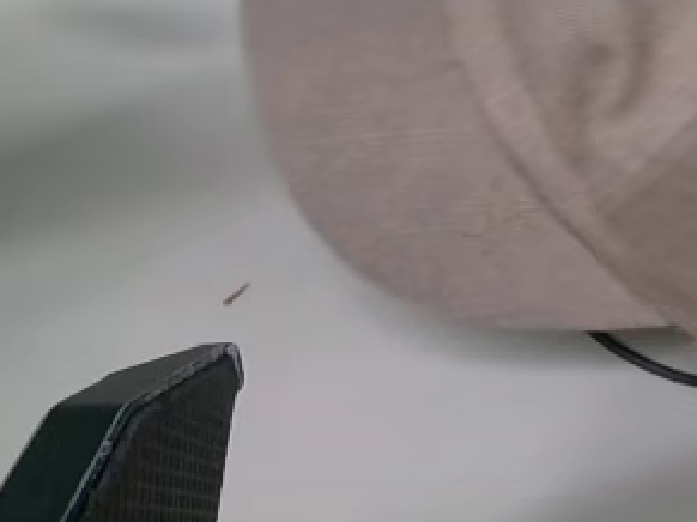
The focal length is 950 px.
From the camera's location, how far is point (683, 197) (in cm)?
17.5

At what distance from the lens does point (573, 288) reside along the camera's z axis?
0.656 ft

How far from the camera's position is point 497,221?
20.8cm

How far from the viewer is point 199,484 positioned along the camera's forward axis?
8.9 centimetres

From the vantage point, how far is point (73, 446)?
2.86 inches

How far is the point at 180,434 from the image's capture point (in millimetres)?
84

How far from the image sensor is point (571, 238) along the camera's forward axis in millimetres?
199
